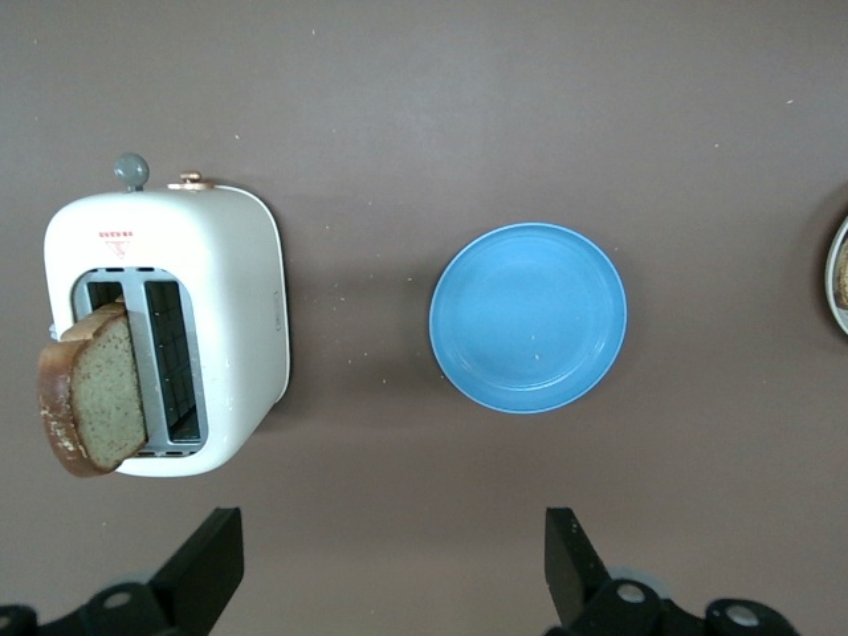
<question>If you stood where the camera is, facing the same way, which way, left or right, would you turn your head to look straight at the white toaster?</question>
<answer>left</answer>
<question>If you counted objects on each side of the photo's vertical midline, which side's count, left or right, would leave out the white toaster?</question>
<answer>right</answer>
